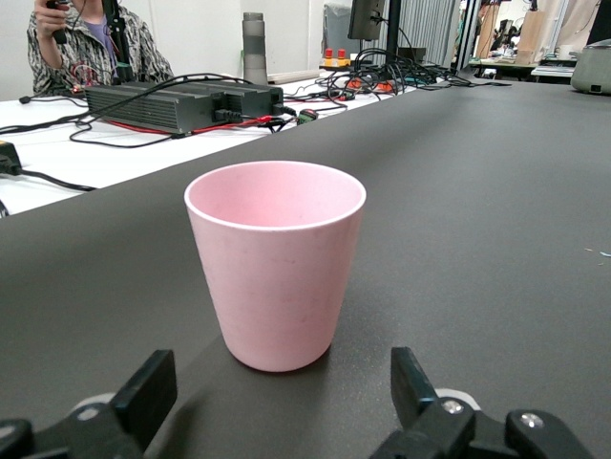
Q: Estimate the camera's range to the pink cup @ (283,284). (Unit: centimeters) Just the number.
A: 13.8
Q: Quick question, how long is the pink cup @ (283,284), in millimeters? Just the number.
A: 98
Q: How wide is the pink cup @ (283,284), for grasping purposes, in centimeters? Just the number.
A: 6.3
